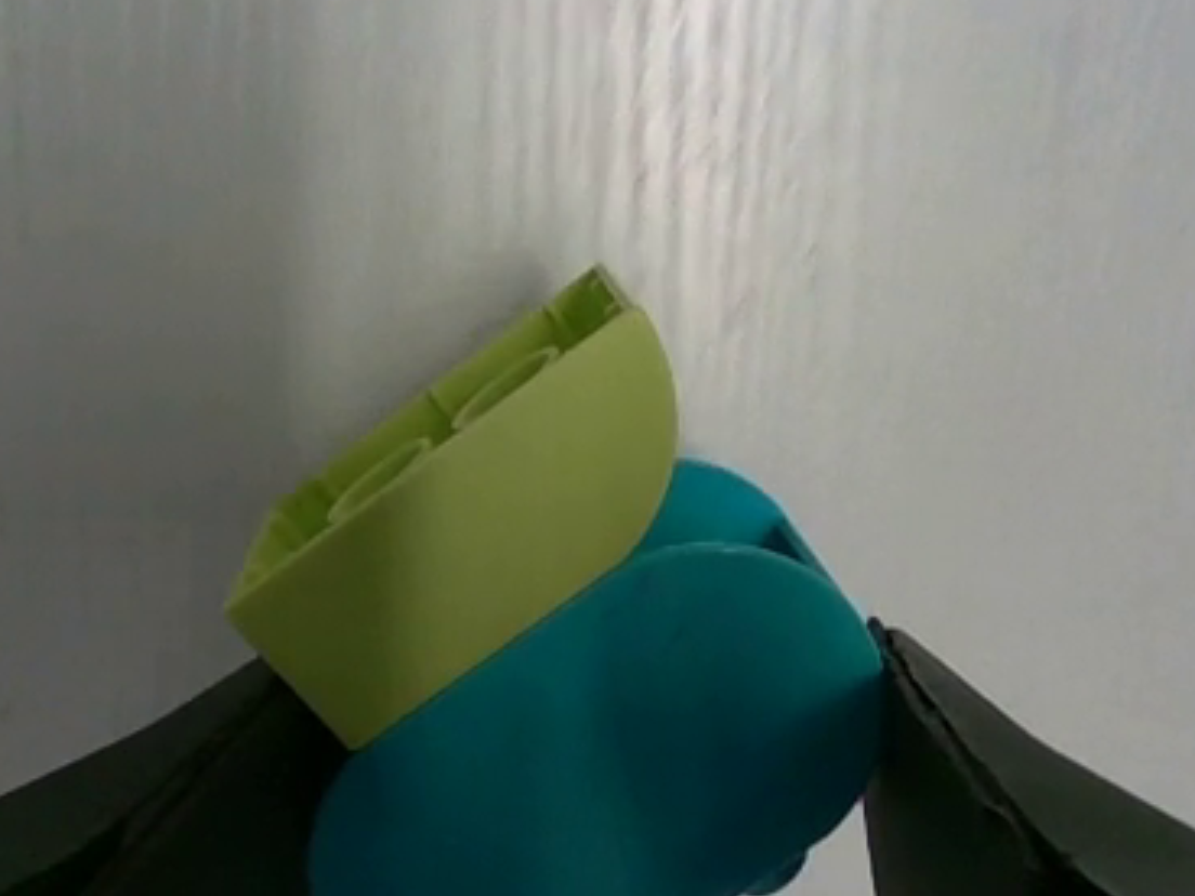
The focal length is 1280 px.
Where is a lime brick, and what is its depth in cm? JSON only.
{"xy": [469, 511], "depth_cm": 11.7}
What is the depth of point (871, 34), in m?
0.164
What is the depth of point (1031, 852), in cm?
8.0
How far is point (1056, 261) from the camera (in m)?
0.178
